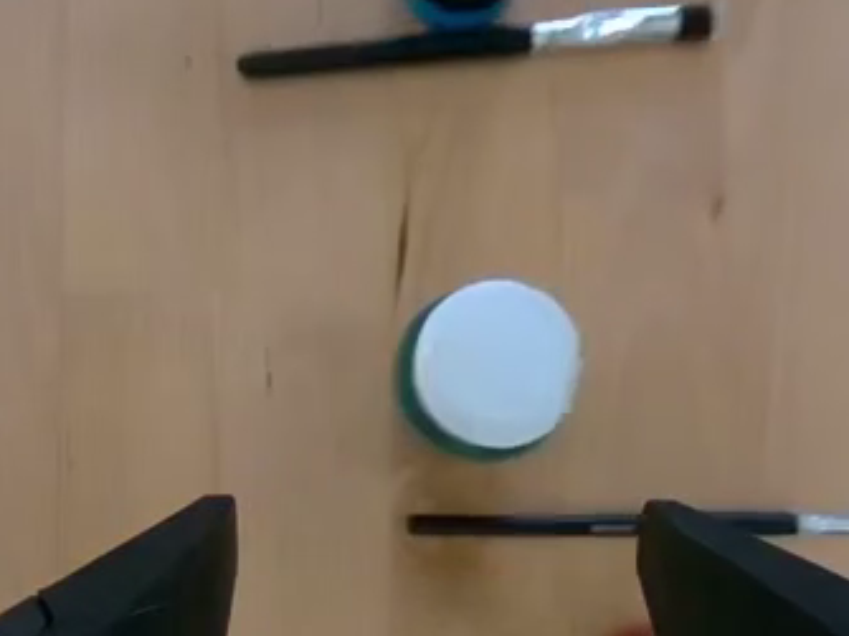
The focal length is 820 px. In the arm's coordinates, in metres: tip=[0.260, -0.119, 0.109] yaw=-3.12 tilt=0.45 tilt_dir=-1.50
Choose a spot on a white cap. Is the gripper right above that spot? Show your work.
White cap: at (492, 371)
Going straight down, the gripper lands at: (408, 504)
Gap right in the picture ~ 0.011 m
Gap up in the picture ~ 0.024 m
Picture right, in the arm's axes = (cos(yaw), sin(yaw)) = (cos(-3.12), sin(-3.12)) = (-1.000, -0.022)
Picture up, in the arm's axes = (-sin(yaw), cos(yaw)) = (0.022, -1.000)
Move = gap right * picture right + gap up * picture up = 0.011 * (-1.000, -0.022) + 0.024 * (0.022, -1.000) = (-0.010, -0.024) m
Goal = tip + move = (0.260, -0.119) + (-0.010, -0.024) = (0.250, -0.143) m
Length of the move = sqrt((-0.010)**2 + (-0.024)**2) = 0.026 m
Lined up (within 0.02 m)? 0.026 >= 0.02, so no
